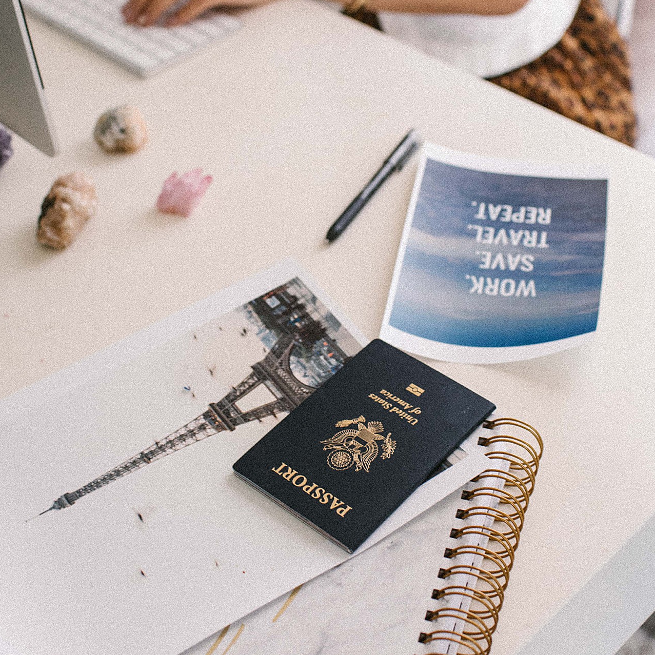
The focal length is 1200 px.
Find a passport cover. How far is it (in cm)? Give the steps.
Pixel: (363, 442)
Endpoints: (272, 498), (458, 384)
Span in the image = sqrt((458 - 272)^2 + (498 - 384)^2) = 218 px
Real span ≈ 12.9 cm
Distance from the camera = focal length * real span / span in the image = 1200 * 12.9 / 218 = 71.0 cm
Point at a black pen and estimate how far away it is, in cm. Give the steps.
Pixel: (376, 182)
Endpoints: (327, 239), (418, 134)
Span in the image = sqrt((418 - 327)^2 + (239 - 134)^2) = 139 px
Real span ≈ 10.4 cm
Distance from the camera = focal length * real span / span in the image = 1200 * 10.4 / 139 = 89.8 cm
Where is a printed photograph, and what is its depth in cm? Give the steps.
Pixel: (501, 258)
Endpoints: (399, 281), (603, 237)
Span in the image = sqrt((603 - 399)^2 + (281 - 237)^2) = 209 px
Real span ≈ 14.4 cm
Distance from the camera = focal length * real span / span in the image = 1200 * 14.4 / 209 = 82.7 cm
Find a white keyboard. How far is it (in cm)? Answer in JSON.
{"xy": [99, 8], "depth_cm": 108.3}
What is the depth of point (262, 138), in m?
0.94
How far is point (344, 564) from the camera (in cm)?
66.7
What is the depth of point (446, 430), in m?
0.71
